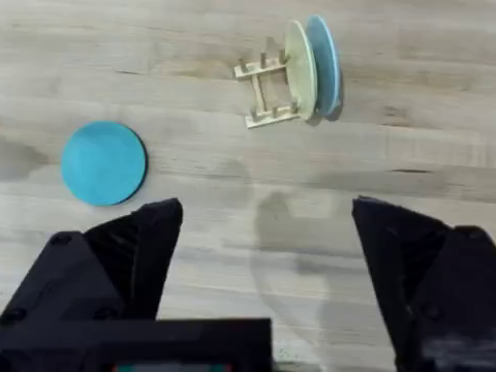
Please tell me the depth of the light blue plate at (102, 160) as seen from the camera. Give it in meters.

0.513

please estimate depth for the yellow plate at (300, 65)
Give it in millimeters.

441

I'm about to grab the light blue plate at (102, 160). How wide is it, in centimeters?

11.7

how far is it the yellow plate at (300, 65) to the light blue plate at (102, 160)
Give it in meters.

0.291

